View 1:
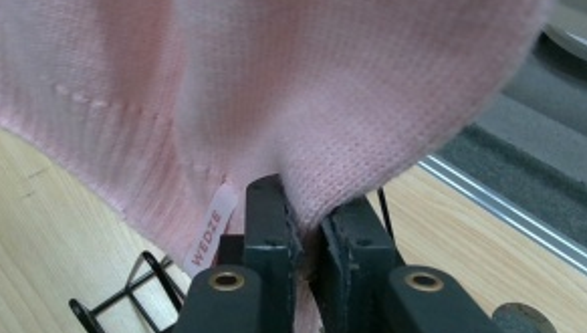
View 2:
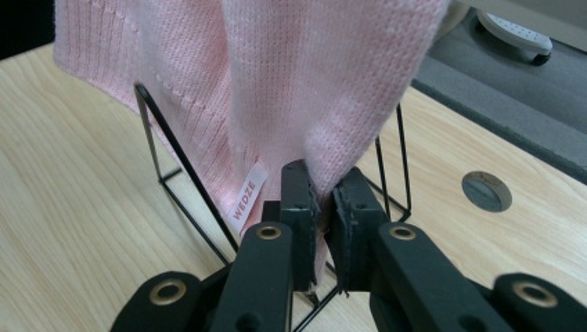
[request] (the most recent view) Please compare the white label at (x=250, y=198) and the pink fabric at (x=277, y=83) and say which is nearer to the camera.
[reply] The pink fabric
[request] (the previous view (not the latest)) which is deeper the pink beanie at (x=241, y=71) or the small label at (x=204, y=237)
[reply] The small label
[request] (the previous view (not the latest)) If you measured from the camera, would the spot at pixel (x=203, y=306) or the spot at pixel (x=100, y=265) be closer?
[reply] The spot at pixel (x=203, y=306)
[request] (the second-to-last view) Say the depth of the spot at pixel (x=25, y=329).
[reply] About 308 millimeters
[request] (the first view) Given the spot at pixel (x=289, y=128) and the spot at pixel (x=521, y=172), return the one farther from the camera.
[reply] The spot at pixel (x=521, y=172)
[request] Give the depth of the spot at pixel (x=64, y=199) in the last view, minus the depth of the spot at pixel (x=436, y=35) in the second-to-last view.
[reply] 209 millimeters
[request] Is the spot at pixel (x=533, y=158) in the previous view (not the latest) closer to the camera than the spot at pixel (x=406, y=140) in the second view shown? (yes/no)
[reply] No
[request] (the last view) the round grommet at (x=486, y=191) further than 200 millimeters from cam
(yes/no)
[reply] Yes
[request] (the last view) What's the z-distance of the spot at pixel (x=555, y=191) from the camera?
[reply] About 311 millimeters
